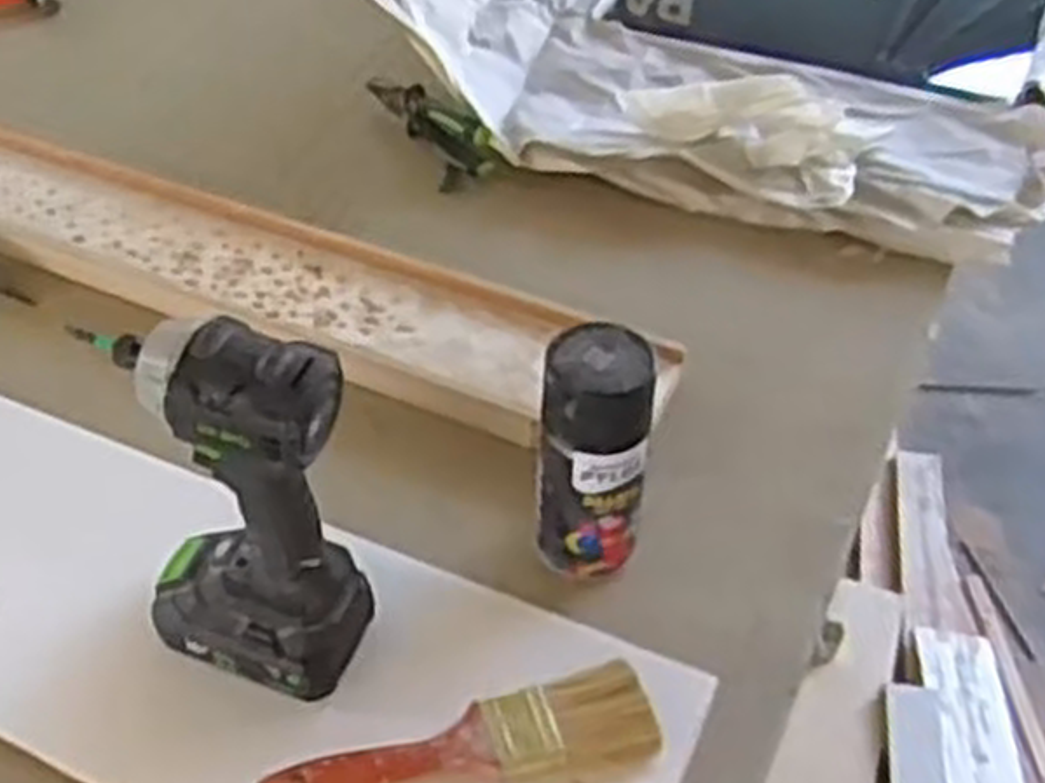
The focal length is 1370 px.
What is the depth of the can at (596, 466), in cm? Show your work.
Edge pixels: (602, 321), (588, 579)
Real span: about 15.5 cm
Span in the image = sqrt((602 - 588)^2 + (579 - 321)^2) = 258 px
Depth = focal length * real span / span in the image = 1370 * 15.5 / 258 = 82.3 cm
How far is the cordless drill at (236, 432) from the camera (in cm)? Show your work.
Edge pixels: (222, 317), (275, 691)
Real span: about 20.8 cm
Span in the image = sqrt((275 - 222)^2 + (691 - 317)^2) = 378 px
Depth = focal length * real span / span in the image = 1370 * 20.8 / 378 = 75.4 cm
